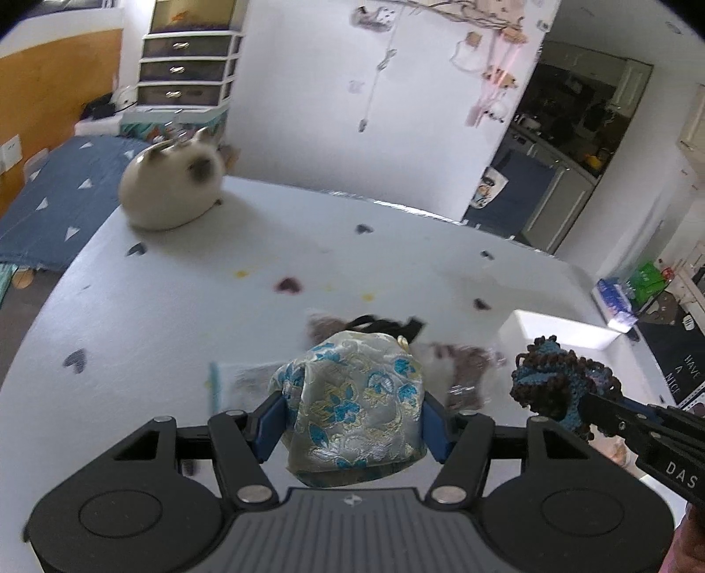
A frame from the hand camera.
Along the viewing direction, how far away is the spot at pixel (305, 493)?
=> 6.0 centimeters
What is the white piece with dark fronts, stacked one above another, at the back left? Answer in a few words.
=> a set of drawers
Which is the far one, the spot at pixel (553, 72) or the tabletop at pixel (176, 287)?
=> the spot at pixel (553, 72)
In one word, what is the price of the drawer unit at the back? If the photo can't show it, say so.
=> unknown
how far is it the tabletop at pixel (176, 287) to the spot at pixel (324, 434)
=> 31.4 centimeters
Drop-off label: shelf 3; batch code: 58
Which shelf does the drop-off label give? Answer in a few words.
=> shelf 3
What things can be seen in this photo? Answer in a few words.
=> gripper, patterned fabric pouch, white table, drawers, white box, cabinets
